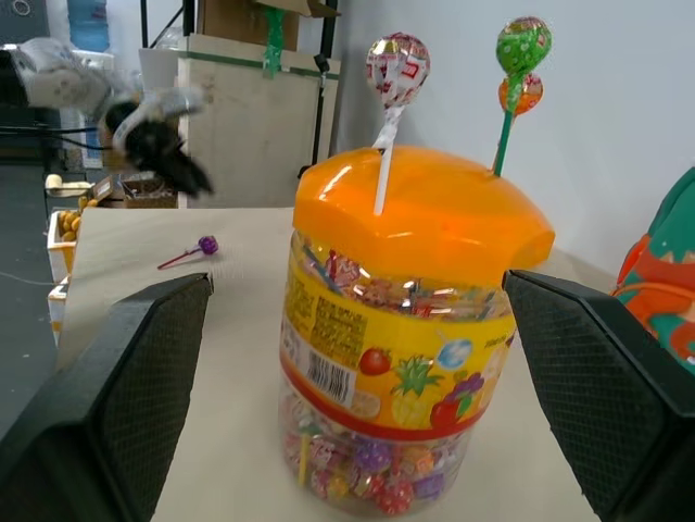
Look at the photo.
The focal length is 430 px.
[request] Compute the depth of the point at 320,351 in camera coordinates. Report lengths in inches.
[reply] about 8.9 in
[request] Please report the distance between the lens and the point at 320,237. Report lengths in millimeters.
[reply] about 215 mm
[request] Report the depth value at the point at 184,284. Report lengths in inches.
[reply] about 3.5 in
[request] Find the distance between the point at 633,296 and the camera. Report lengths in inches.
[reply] about 20.0 in
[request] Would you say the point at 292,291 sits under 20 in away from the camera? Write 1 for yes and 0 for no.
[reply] 1
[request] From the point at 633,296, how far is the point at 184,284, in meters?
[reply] about 0.572 m
